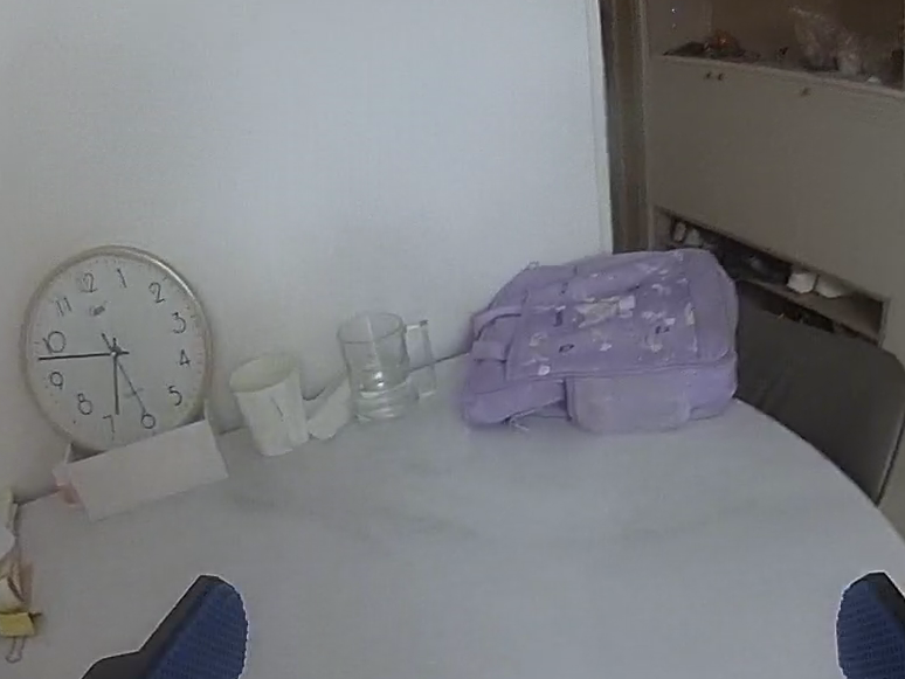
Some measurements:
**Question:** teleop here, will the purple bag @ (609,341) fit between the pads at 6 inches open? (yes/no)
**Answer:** No

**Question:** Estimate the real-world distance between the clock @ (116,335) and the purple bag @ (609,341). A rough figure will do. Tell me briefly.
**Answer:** It comes to 23 inches.

